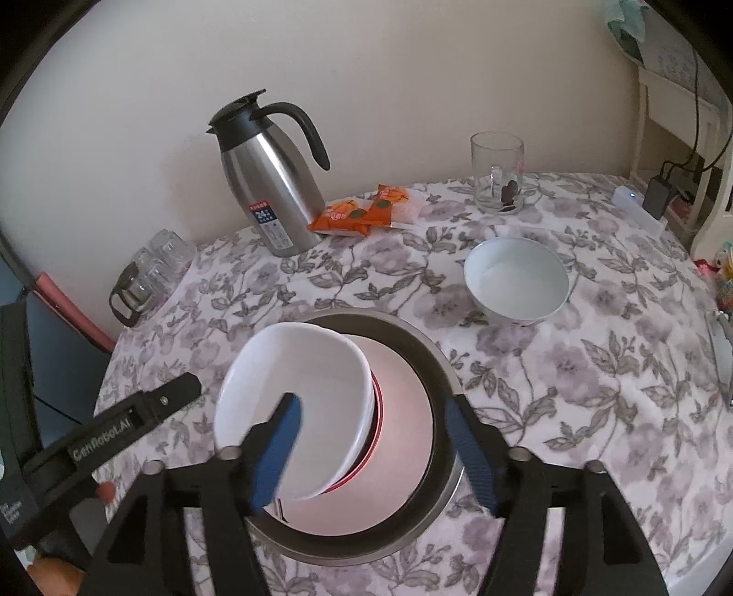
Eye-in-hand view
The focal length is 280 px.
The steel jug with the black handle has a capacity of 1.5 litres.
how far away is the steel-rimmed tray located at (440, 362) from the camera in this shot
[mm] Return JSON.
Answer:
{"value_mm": 223}
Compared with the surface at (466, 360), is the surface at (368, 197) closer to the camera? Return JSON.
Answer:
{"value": false}
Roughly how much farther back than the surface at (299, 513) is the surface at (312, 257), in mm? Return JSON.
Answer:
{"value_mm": 253}
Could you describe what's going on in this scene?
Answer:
A gripper is reaching over a table covered with a grey floral cloth, where white dishes sit in a round metal basin. Behind them are a steel thermos jug, some orange packets, clear glasses and a separate white bowl. The table stands against a plain pale wall.
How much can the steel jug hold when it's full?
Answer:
The steel jug can hold 1.5 litres.
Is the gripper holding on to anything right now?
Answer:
No, it isn't holding anything.
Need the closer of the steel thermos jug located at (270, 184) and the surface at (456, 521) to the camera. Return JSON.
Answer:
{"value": "surface at (456, 521)"}
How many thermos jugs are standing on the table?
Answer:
There is one thermos jug.
